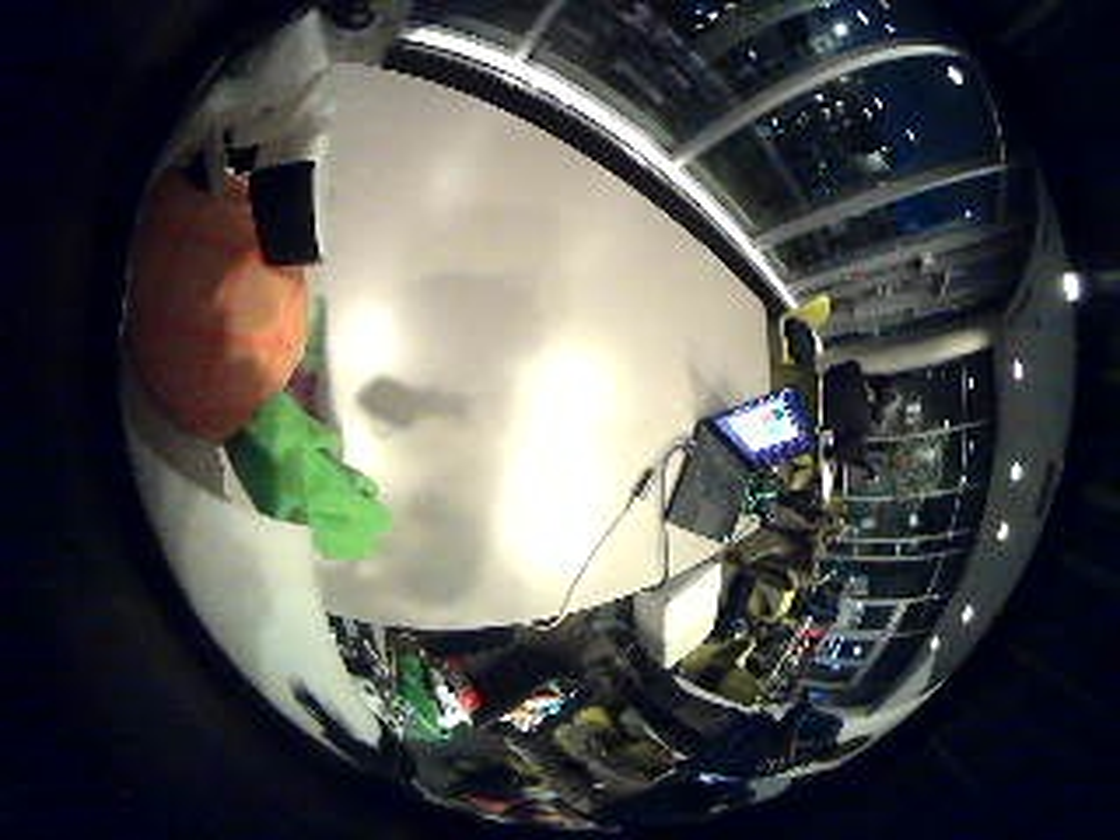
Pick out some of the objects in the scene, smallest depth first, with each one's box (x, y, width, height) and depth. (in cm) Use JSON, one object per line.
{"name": "laptop", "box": [665, 388, 151, 154], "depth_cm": 56.4}
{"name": "yellow chair", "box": [777, 294, 56, 70], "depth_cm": 177.3}

